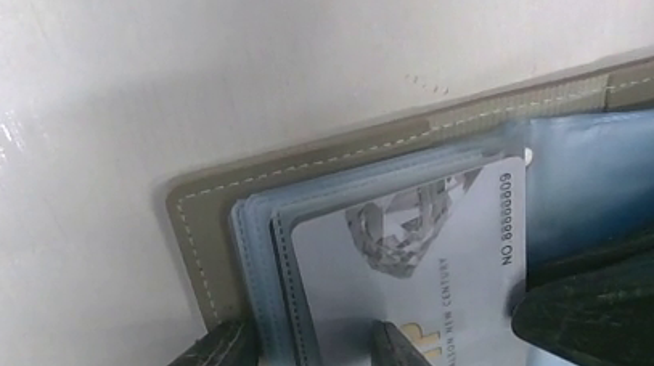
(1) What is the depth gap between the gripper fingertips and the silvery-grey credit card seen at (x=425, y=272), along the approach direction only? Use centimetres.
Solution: ~0.8 centimetres
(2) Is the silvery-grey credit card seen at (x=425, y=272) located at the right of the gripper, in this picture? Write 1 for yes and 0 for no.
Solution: 1
